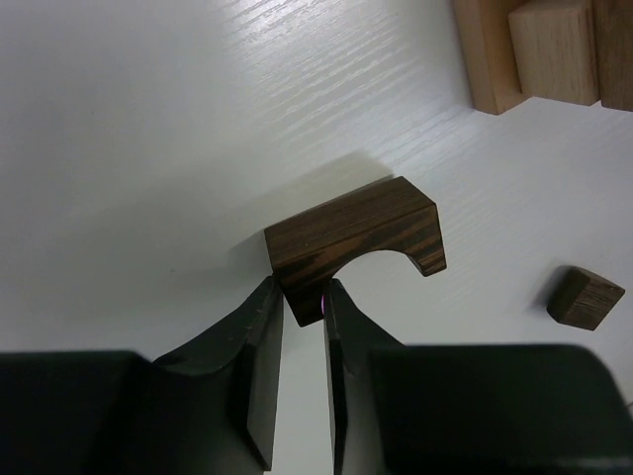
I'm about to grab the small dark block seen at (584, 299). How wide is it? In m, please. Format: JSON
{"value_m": 0.032}
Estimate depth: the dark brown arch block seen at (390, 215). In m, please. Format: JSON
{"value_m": 0.133}
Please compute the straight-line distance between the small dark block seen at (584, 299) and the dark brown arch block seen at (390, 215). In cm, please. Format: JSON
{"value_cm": 14.2}
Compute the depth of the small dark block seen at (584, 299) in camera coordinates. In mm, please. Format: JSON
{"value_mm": 204}
